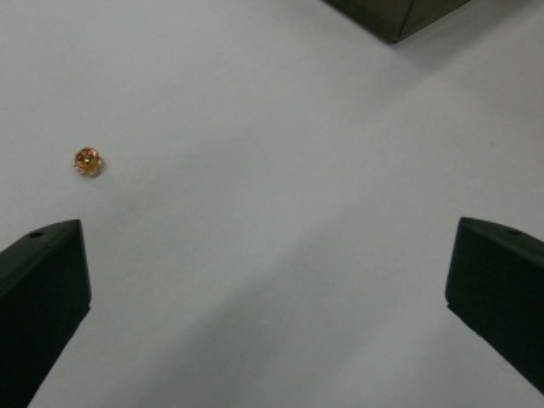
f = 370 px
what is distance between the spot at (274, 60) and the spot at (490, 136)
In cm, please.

12.6 centimetres

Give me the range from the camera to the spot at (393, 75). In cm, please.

22.4 centimetres

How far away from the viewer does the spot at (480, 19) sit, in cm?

25.7 centimetres

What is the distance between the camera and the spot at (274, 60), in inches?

8.8 inches

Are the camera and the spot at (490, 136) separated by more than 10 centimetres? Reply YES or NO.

YES

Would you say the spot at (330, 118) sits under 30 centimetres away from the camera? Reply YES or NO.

YES

